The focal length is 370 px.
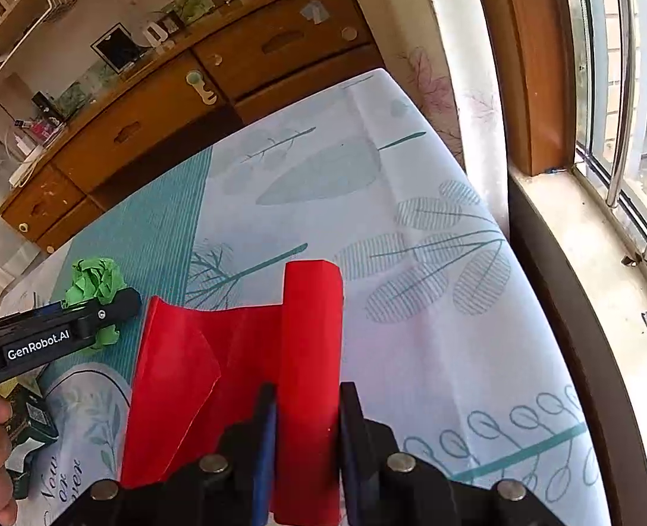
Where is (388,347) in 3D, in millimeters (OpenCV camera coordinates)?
(26, 34, 144)

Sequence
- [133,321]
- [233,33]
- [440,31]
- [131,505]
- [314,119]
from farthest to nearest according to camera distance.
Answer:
[233,33] → [440,31] → [314,119] → [133,321] → [131,505]

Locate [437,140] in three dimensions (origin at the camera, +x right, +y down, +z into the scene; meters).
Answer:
(0.069, -0.075, 0.207)

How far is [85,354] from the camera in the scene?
22.9cm

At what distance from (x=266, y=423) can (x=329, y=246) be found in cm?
11.2

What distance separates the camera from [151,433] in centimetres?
13.7

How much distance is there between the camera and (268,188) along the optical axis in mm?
245

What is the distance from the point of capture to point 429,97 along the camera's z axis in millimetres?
468

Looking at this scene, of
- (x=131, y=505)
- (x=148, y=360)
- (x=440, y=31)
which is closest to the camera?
(x=131, y=505)

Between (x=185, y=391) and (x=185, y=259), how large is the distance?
0.371 feet

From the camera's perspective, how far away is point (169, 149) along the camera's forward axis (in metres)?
0.812

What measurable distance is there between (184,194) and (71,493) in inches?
9.87

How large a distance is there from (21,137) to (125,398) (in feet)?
3.964

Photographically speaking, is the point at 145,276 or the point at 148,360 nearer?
the point at 148,360

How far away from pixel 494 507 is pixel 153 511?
0.248ft

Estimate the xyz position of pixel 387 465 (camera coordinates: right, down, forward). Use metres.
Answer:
(0.015, 0.046, 0.074)

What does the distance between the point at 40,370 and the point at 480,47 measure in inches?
24.12

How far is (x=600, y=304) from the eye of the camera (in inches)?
16.24

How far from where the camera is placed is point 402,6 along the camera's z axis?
38.2cm

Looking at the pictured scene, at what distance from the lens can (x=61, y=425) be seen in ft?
0.645

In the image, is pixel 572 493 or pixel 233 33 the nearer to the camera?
pixel 572 493

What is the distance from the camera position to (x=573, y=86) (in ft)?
1.473

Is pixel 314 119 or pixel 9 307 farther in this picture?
pixel 9 307
